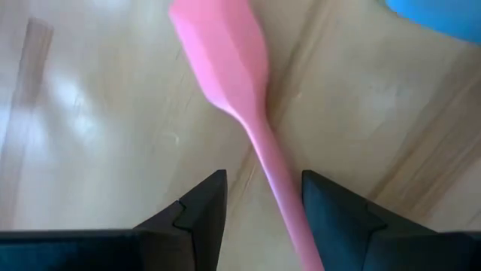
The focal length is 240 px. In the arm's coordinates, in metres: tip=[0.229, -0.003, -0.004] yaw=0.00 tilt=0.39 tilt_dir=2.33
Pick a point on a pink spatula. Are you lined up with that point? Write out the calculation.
Pink spatula: pixel (240, 89)
Where the gripper would land: (265, 179)
Offset right in the image ≈ -0.009 m
Offset up in the image ≈ 0.040 m
Image right, in the arm's axes = (cos(yaw), sin(yaw)) = (cos(0.00), sin(0.00)) = (1.000, 0.000)
Image up, in the arm's axes = (-sin(yaw), cos(yaw)) = (0.000, 1.000)
Move = offset right * image right + offset up * image up = -0.009 * (1.000, 0.000) + 0.040 * (0.000, 1.000) = (-0.009, 0.040) m
New position = tip + move = (0.229, -0.003) + (-0.009, 0.040) = (0.220, 0.037) m
Distance to move = sqrt((-0.009)^2 + 0.040^2) = 0.041 m
Lined up (within 0.02 m)? 0.041 >= 0.02, so no
